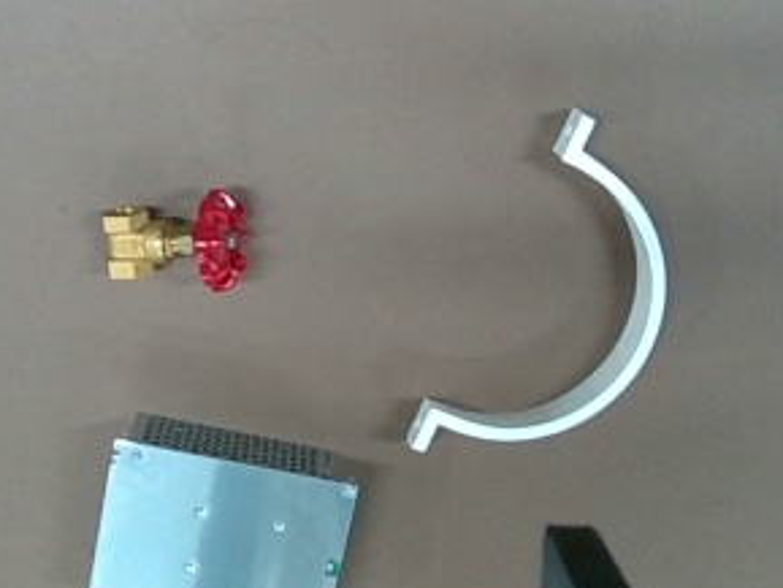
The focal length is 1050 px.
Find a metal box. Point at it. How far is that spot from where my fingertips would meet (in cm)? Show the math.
Where the fingertips would meet: pixel (232, 582), depth ≈ 16.4 cm
Metal box: pixel (226, 524), depth ≈ 55.4 cm
Ahead = object depth - fingertip depth = 55.4 - 16.4 = 39.0 cm
Right of the fingertips ≈ -2.8 cm
Down from the fingertips ≈ 11.7 cm
Straight-line distance = √(ahead² + right² + down²) = √(39.0² + (-2.8)² + 11.7²) = 40.8 cm
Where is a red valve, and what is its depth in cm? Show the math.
Position in the image: (220, 226)
Edges: (220, 191), (220, 291)
Apparent size = 291 - 191 = 100 px
Physical size ≈ 5.1 cm
Distance = focal length × physical size / apparent size = 1050 × 5.1 / 100 = 53.5 cm
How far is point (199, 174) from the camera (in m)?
0.56
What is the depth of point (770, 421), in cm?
58.1
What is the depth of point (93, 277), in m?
0.57
